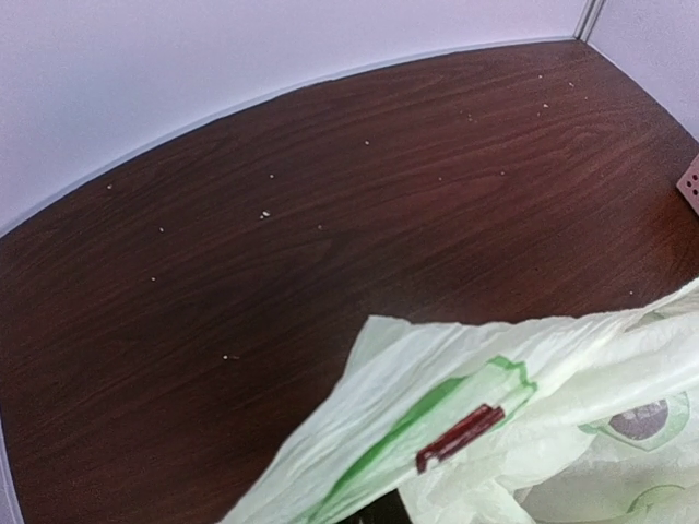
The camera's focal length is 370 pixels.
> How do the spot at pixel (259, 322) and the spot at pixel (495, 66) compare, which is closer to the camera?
The spot at pixel (259, 322)
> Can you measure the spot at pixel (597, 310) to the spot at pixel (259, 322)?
31.2cm
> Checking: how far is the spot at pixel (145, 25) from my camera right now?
28.6cm
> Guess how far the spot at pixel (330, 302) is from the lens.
30.3cm
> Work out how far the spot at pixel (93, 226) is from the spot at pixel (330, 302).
28.5cm
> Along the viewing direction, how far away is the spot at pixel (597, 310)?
30.2cm
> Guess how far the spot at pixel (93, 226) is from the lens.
33.6cm
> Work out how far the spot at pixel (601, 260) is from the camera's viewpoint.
32.9cm
